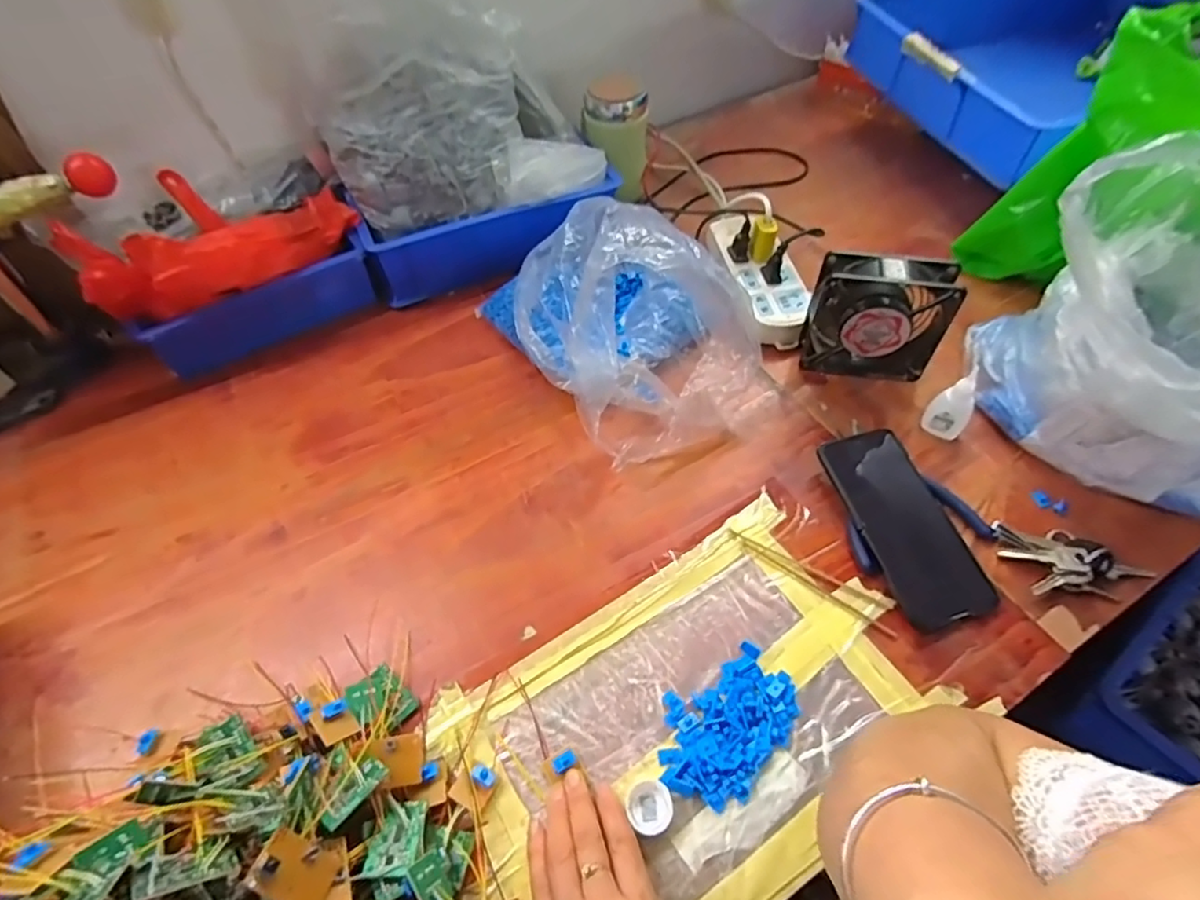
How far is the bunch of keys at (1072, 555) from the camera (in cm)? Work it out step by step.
Endpoints: (996, 552), (1154, 576)
Real size: about 13.0 cm
Size in pixels = sqrt((1154 - 996)^2 + (576 - 552)^2) = 160 px
Focal length: about 610 px
Depth = focal length * real size / size in pixels = 610 * 13.0 / 160 = 49.6 cm
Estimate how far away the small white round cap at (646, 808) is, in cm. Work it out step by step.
Endpoints: (649, 780), (649, 837)
Real size: about 3.7 cm
Size in pixels = 837 - 780 = 57 px
Depth = focal length * real size / size in pixels = 610 * 3.7 / 57 = 39.6 cm
